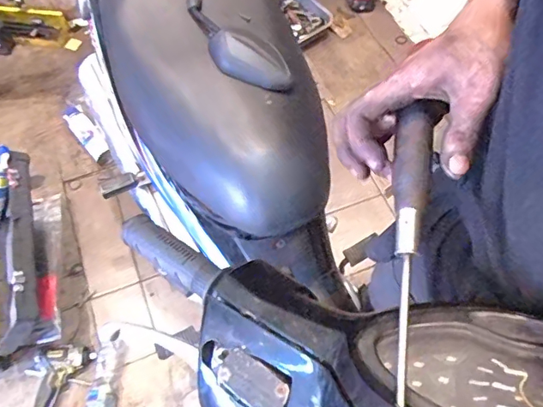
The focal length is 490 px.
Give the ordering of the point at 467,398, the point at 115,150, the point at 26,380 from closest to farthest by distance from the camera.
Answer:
1. the point at 467,398
2. the point at 115,150
3. the point at 26,380

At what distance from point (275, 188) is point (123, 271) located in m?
0.930

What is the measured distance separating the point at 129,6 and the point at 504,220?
2.081 feet

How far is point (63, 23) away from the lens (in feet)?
7.147

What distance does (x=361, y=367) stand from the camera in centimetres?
31.1

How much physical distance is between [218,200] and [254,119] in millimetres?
123

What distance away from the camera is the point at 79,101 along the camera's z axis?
1728 millimetres

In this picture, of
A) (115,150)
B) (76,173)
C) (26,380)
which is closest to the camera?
(115,150)

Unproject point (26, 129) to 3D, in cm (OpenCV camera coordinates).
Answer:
(-97.1, -29.2, 189.5)

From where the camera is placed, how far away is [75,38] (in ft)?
6.837

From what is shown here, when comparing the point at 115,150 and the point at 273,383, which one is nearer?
the point at 273,383

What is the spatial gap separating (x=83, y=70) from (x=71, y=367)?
765mm

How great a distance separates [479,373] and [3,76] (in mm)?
2246

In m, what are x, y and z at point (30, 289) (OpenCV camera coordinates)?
(-0.543, 0.192, 1.098)

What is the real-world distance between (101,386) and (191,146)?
882 millimetres

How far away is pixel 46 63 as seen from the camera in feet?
6.800

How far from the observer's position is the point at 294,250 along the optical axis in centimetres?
84.8

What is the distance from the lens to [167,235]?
44.1 cm

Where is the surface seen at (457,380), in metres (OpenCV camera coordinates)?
(0.117, 0.111, 0.322)

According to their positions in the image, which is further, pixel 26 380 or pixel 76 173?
pixel 76 173

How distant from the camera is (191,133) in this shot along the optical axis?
2.131ft

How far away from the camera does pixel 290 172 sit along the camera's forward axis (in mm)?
691
